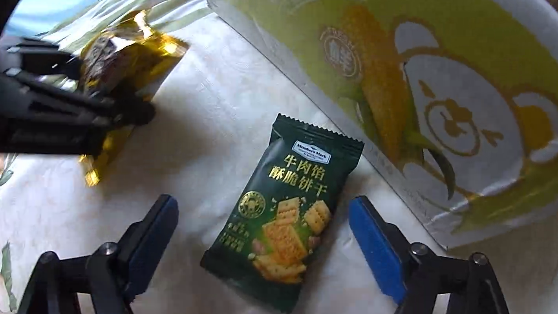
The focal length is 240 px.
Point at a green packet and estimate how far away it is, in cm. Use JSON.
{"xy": [268, 241], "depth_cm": 10.7}
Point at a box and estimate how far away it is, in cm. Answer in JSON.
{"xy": [371, 53], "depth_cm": 7.5}
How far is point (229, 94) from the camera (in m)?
0.165
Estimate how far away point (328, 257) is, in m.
0.108
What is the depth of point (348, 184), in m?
0.127
